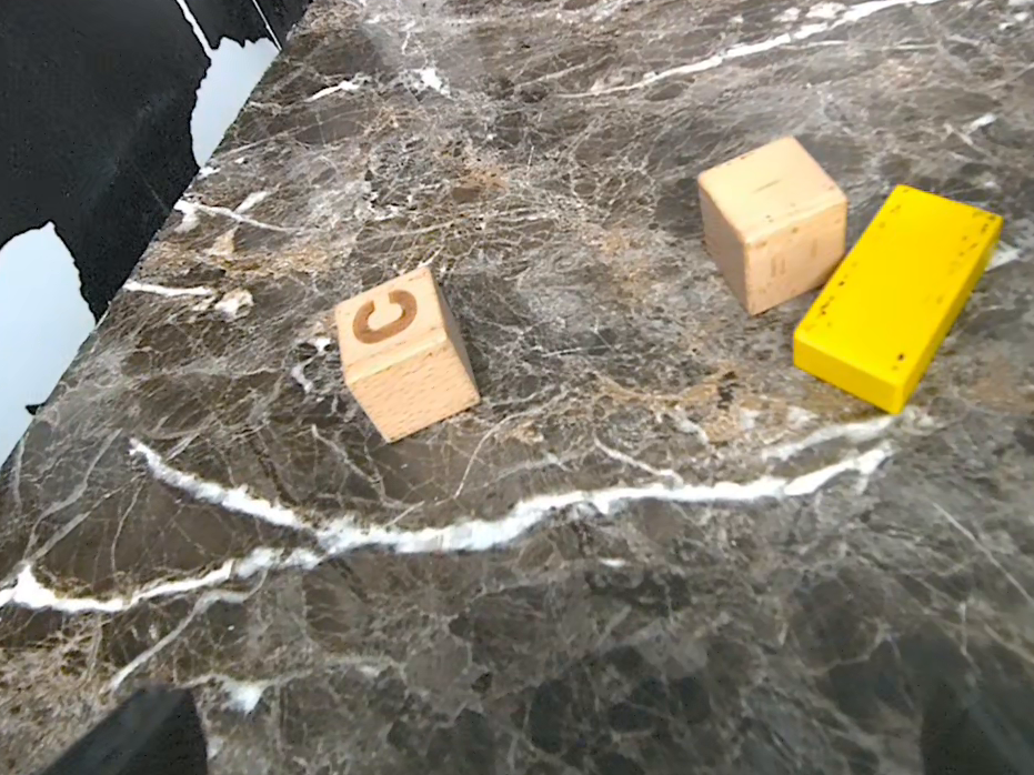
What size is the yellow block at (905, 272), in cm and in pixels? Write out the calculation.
Physical size ~ 5.9 cm
Opposite edges: (839, 387), (948, 200)
Size in pixels = sqrt((948 - 839)**2 + (387 - 200)**2) = 216 px
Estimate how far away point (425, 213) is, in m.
0.28
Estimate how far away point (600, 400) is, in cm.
20.9
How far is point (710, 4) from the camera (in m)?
0.32
